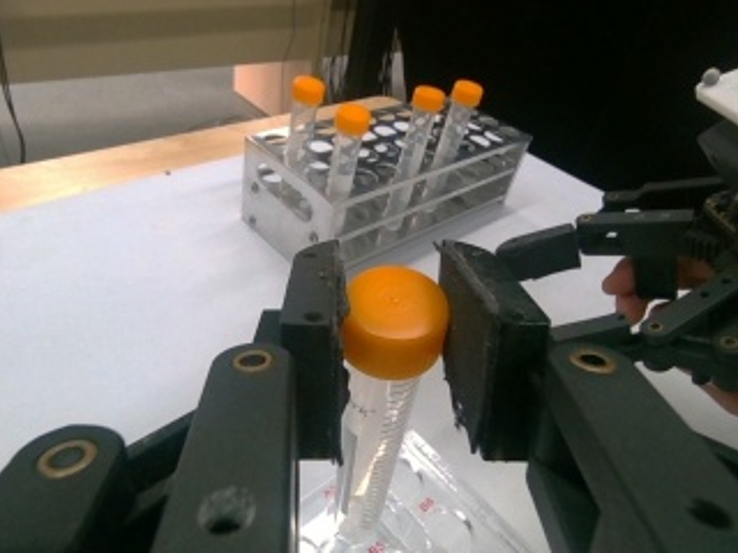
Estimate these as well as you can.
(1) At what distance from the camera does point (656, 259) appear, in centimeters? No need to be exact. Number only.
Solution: 24
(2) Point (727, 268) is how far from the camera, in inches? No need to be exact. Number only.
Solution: 8
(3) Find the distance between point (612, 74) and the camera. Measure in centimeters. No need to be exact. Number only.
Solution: 108
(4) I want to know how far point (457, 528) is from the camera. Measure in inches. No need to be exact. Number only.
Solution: 7
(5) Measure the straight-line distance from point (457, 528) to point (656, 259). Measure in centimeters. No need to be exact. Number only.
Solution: 16
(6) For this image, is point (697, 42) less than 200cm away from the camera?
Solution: yes
